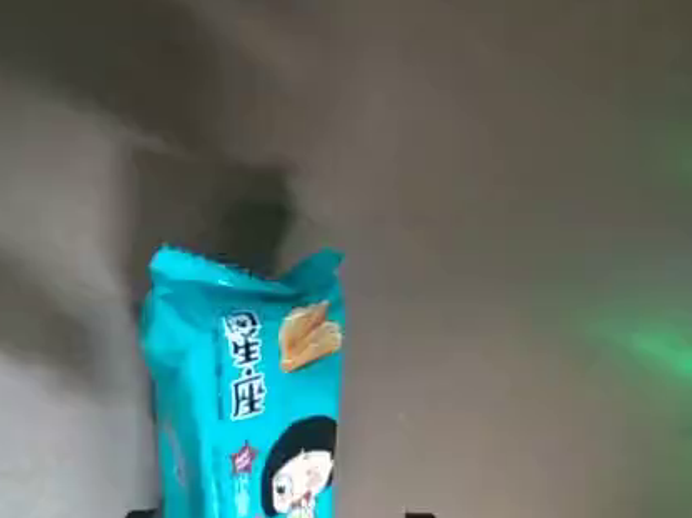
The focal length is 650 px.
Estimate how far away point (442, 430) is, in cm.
27.1
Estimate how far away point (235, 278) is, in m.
0.156
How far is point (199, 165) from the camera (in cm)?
17.5
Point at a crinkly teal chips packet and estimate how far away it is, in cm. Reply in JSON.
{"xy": [242, 348], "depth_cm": 15.3}
